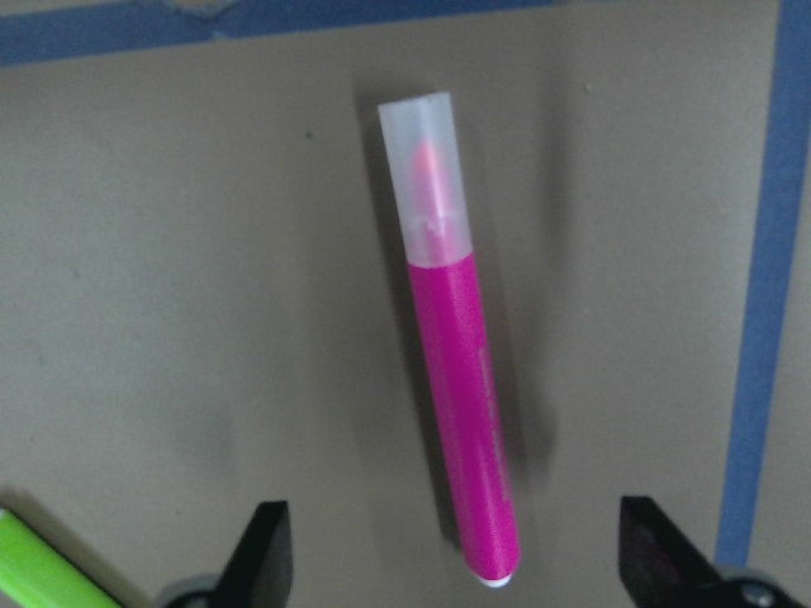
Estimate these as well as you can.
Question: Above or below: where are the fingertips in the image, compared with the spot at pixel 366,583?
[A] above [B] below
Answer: [A]

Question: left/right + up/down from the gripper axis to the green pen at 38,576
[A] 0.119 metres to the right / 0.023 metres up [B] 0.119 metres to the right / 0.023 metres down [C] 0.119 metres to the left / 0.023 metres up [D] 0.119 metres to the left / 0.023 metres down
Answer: [D]

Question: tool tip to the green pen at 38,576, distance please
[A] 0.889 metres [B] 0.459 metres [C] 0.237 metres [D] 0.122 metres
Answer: [D]

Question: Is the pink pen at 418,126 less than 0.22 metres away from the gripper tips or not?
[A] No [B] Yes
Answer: [B]

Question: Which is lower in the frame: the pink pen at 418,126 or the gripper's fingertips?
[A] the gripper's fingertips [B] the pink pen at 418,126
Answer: [A]

